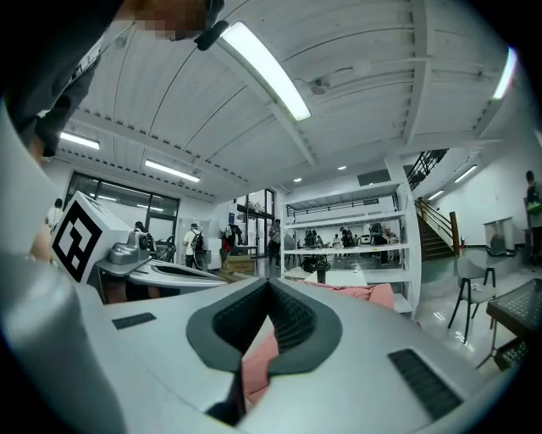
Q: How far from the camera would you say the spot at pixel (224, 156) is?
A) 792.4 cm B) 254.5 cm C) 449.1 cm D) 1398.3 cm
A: B
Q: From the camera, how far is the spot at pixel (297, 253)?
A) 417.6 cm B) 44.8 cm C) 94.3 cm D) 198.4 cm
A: D
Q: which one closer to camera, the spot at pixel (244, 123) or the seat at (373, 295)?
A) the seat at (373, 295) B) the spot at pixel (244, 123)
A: A
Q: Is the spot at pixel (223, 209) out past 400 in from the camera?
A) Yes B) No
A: B
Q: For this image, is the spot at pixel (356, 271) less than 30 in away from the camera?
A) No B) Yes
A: A
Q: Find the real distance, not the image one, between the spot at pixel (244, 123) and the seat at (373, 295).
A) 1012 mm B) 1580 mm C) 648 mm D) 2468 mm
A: D
